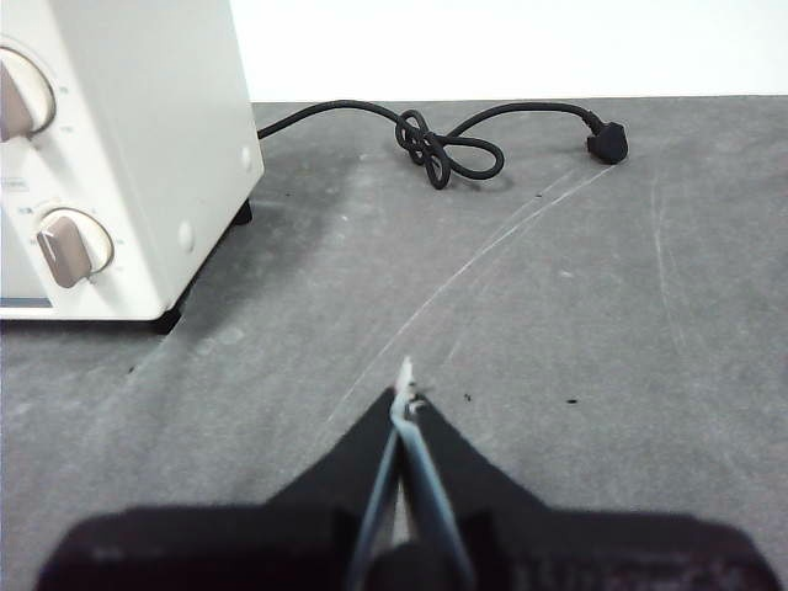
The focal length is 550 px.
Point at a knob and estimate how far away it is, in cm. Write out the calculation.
Location: (75, 243)
Endpoints: (57, 209), (89, 274)
Size in the image = sqrt((89 - 57)^2 + (274 - 209)^2) = 72 px
Actual size ≈ 3.5 cm
Distance from the camera = focal length * actual size / size in the image = 550 * 3.5 / 72 = 26.7 cm
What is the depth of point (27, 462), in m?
0.263
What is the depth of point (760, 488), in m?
0.237
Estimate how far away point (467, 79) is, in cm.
69.4
